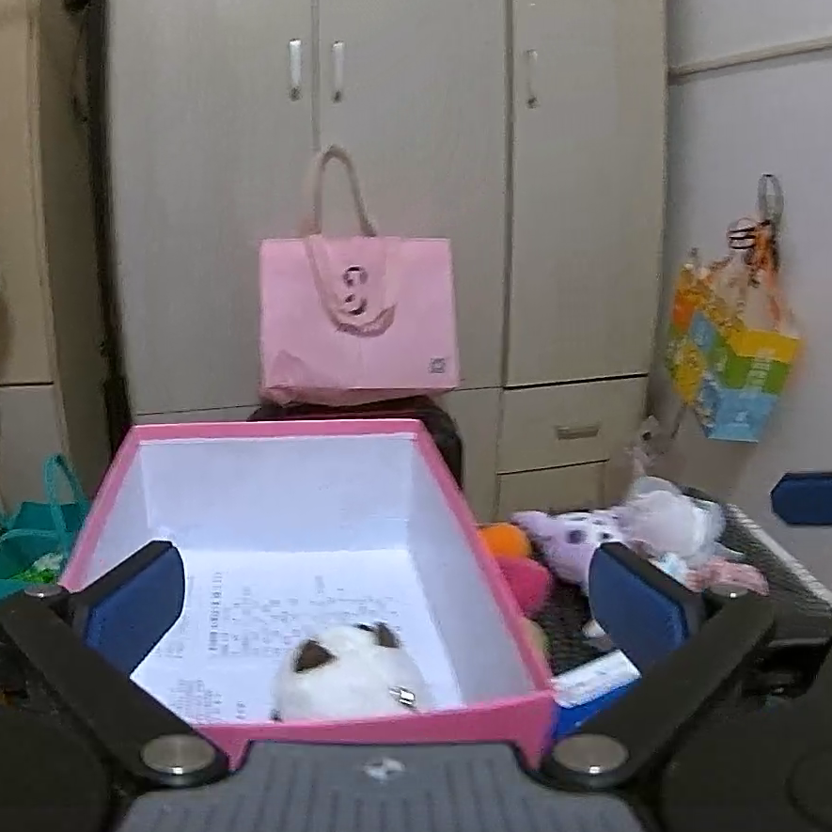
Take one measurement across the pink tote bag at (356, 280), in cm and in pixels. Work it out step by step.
True size: about 41.1 cm
Edges: (352, 162), (361, 402)
Apparent size = sqrt((361 - 352)^2 + (402 - 162)^2) = 240 px
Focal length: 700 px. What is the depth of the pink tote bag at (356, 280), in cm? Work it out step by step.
Distance = focal length * true size / apparent size = 700 * 41.1 / 240 = 119.9 cm
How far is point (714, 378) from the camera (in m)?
1.009
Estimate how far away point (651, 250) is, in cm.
132.7
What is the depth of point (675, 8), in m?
1.203
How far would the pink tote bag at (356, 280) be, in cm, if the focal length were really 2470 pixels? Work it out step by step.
Distance = focal length * true size / apparent size = 2470 * 41.1 / 240 = 423.0 cm
